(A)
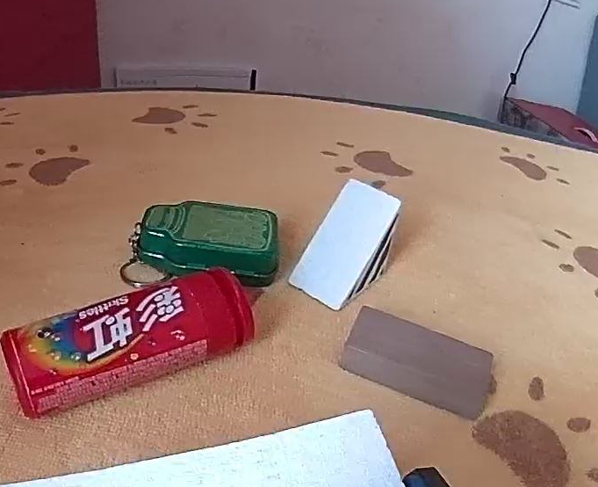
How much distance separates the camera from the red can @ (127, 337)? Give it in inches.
6.8 inches
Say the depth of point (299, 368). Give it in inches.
8.1 inches
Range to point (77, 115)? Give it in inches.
16.2 inches
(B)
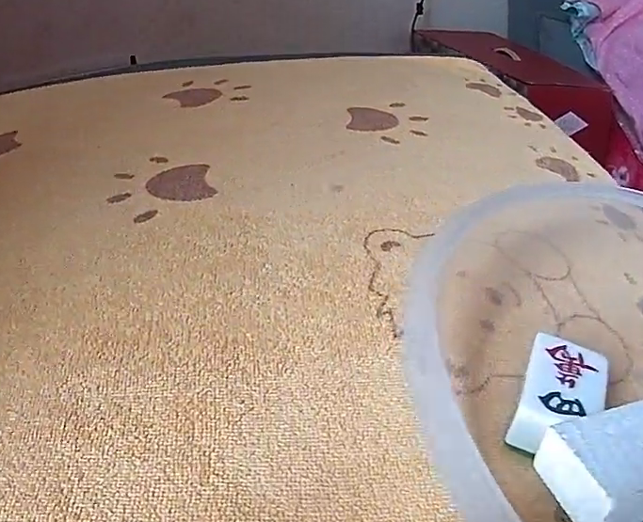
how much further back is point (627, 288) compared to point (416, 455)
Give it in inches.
3.1 inches
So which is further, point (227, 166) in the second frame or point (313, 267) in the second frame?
point (227, 166) in the second frame
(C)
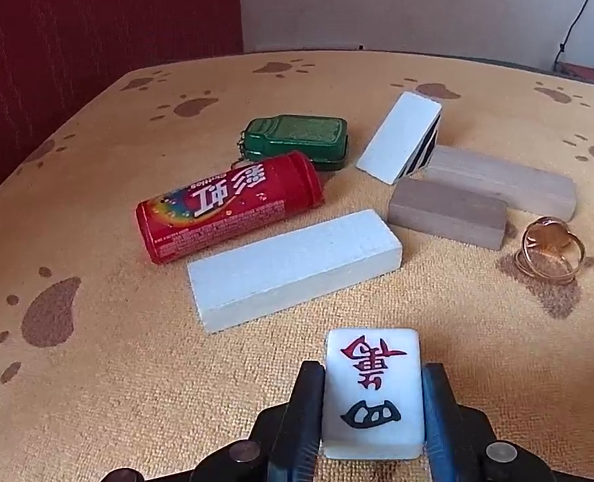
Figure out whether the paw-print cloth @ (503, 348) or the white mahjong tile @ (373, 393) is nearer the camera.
the white mahjong tile
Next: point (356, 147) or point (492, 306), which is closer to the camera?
point (492, 306)
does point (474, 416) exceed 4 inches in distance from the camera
no
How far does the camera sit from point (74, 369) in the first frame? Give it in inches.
6.3 inches
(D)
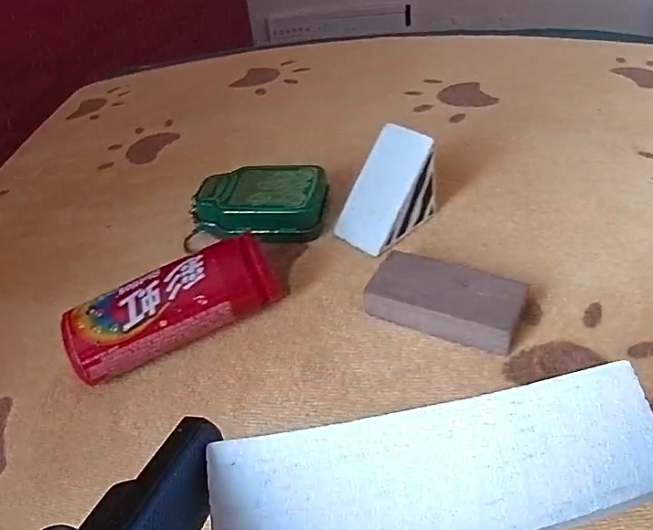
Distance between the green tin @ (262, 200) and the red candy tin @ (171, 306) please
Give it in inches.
3.0 inches
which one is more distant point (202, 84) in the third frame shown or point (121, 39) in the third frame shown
point (121, 39) in the third frame shown
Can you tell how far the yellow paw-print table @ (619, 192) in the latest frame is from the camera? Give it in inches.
10.2 inches
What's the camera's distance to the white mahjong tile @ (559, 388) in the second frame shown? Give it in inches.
6.6 inches
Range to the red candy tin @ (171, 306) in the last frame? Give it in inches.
8.4 inches
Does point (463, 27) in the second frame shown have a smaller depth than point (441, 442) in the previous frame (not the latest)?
no
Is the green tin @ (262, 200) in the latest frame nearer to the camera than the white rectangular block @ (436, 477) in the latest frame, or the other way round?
the white rectangular block
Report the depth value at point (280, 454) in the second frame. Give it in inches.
6.6 inches
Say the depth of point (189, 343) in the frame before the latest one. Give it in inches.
6.3 inches
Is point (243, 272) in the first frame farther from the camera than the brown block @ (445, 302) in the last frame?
yes
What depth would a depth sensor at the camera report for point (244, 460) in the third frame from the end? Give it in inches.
6.5 inches
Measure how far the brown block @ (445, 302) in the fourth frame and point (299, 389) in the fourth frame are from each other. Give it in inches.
2.5 inches
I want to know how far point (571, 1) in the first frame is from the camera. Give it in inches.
58.0 inches
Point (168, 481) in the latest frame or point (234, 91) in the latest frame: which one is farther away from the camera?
point (234, 91) in the latest frame
